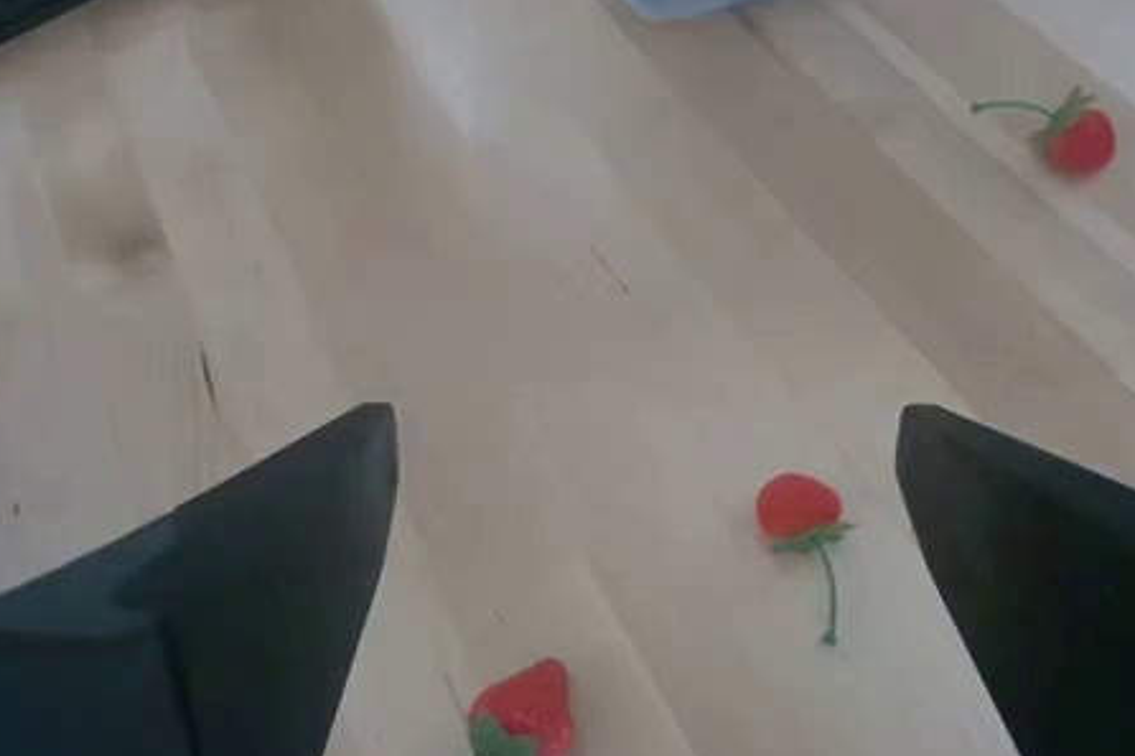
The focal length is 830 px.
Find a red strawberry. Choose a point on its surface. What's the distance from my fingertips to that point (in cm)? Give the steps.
Where the fingertips would meet: at (670, 446), depth ~ 10.9 cm
Red strawberry: at (520, 719), depth ~ 23.5 cm
Forward = object depth - fingertip depth = 23.5 - 10.9 = 12.6 cm
Right of the fingertips ~ -3.1 cm
Down from the fingertips ~ 10.0 cm
Total distance = sqrt(forward**2 + right**2 + down**2) = sqrt(12.6**2 + (-3.1)**2 + 10.0**2) = 16.4 cm
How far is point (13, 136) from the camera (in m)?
0.441
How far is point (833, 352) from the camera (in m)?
0.304
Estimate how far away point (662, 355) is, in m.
0.316
